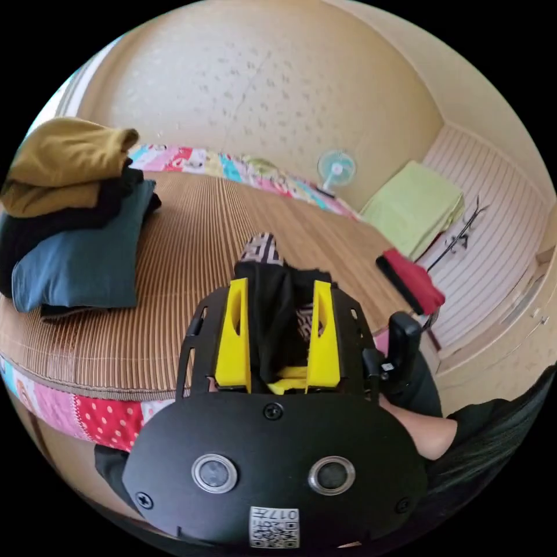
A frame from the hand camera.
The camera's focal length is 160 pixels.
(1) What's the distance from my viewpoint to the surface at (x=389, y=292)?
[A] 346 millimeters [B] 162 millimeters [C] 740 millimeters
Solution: C
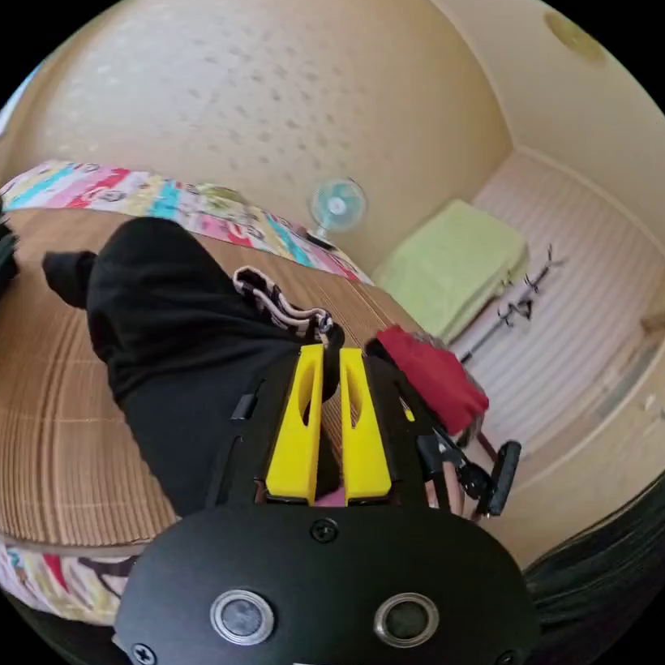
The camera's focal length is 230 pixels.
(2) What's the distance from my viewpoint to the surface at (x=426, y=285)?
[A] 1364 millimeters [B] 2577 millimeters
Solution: B
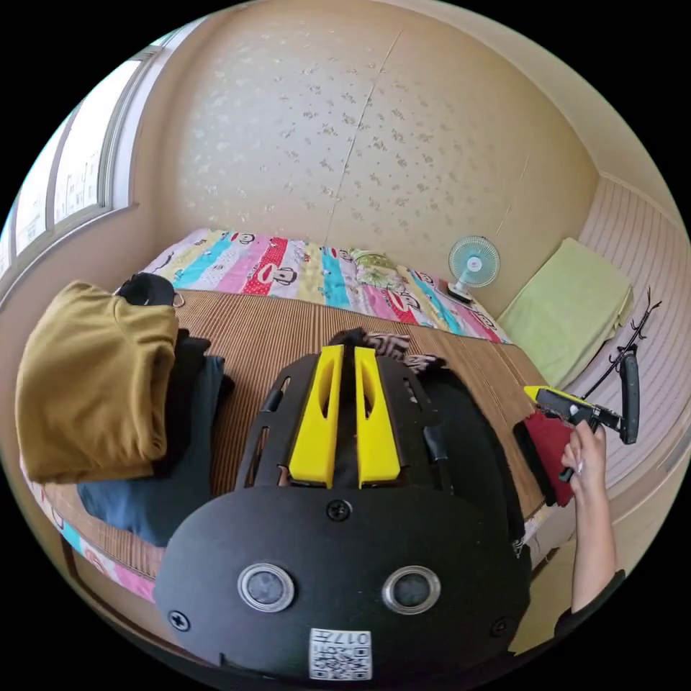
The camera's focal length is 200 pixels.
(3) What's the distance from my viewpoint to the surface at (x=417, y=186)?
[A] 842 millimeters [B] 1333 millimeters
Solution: B
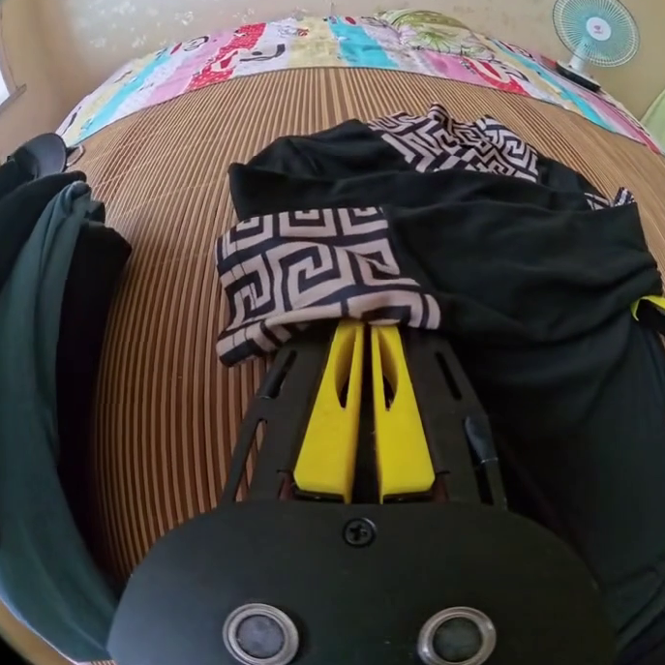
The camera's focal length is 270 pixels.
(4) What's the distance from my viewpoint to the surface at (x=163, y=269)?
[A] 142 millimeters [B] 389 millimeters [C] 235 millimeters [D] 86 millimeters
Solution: C
